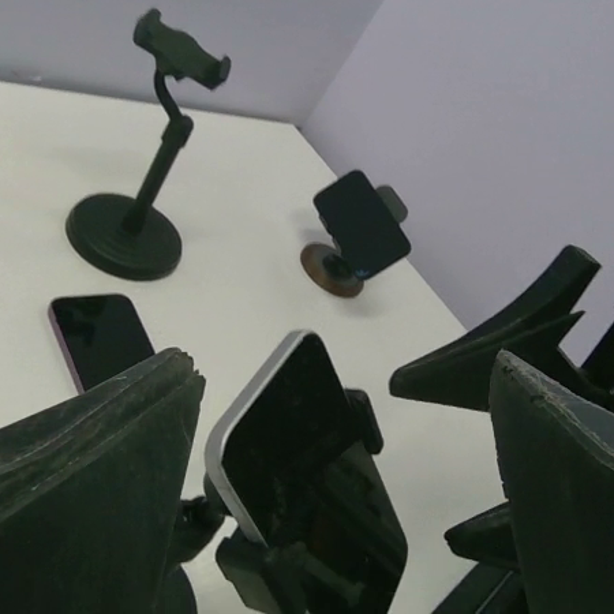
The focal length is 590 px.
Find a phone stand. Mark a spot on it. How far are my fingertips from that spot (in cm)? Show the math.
Where the fingertips would meet: pixel (341, 358), depth: about 14.9 cm
Phone stand: pixel (370, 246), depth: about 69.3 cm
Forward = object depth - fingertip depth = 69.3 - 14.9 = 54.4 cm
Right of the fingertips: about 1.7 cm
Down from the fingertips: about -7.1 cm
Total distance = sqrt(forward^2 + right^2 + down^2) = sqrt(54.4^2 + 1.7^2 + (-7.1)^2) = 54.9 cm
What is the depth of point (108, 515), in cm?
9.8
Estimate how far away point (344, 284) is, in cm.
75.5
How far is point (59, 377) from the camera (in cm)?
45.1
